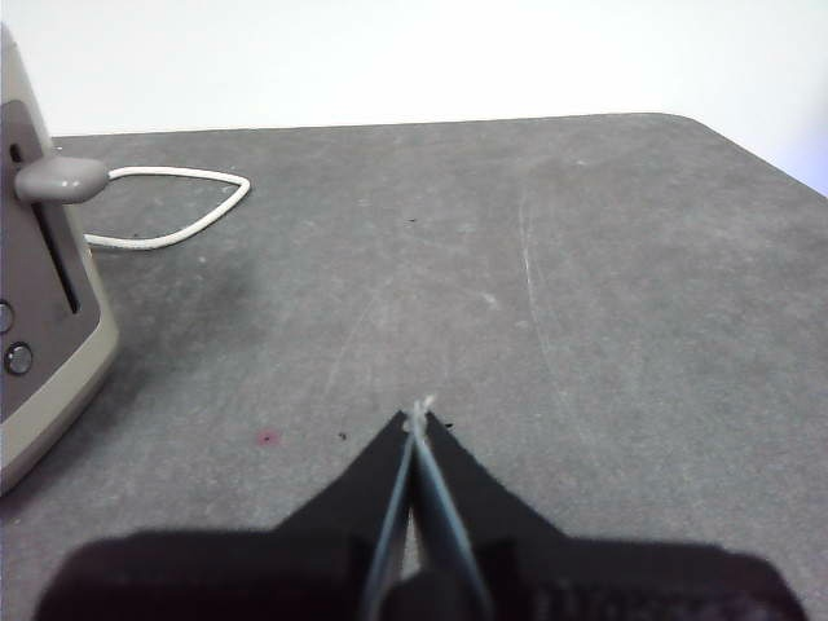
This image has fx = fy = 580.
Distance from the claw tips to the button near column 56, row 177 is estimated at 197 millimetres.
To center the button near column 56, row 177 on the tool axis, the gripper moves 148 millimetres left and 36 millimetres up.
